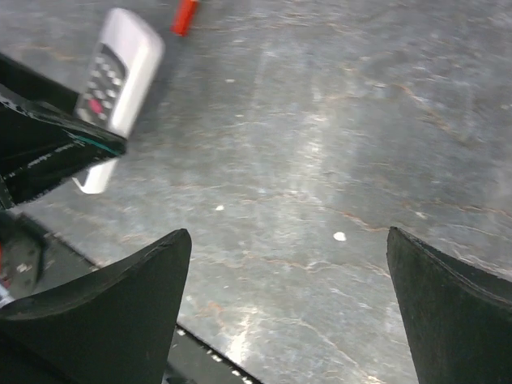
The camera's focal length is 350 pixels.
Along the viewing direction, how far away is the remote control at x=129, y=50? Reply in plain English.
The remote control at x=129, y=50 is at a depth of 228 mm.
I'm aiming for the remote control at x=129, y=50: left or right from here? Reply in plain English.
Relative to the end effector, the remote control at x=129, y=50 falls on the left.
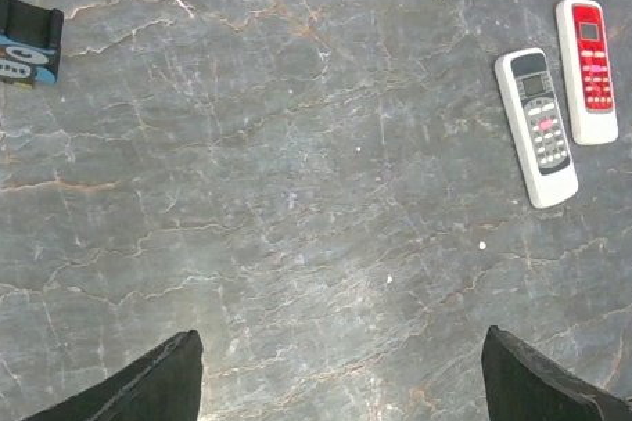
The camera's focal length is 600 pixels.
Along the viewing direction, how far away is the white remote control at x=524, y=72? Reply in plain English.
The white remote control at x=524, y=72 is at a depth of 503 mm.
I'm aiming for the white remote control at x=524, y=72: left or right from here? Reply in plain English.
Relative to the end effector, the white remote control at x=524, y=72 falls on the right.
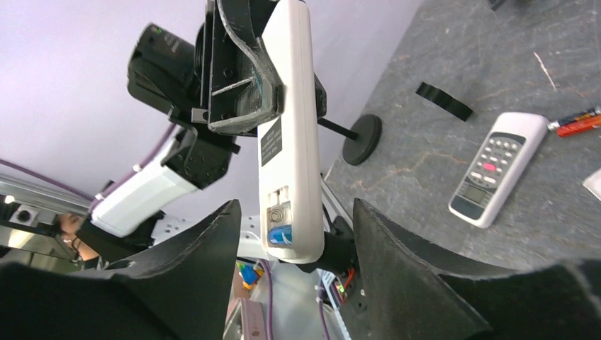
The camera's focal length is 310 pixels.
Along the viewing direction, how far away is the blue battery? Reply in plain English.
The blue battery is at a depth of 149 mm.
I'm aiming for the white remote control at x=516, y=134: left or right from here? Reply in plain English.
Relative to the end effector, the white remote control at x=516, y=134 falls on the right.
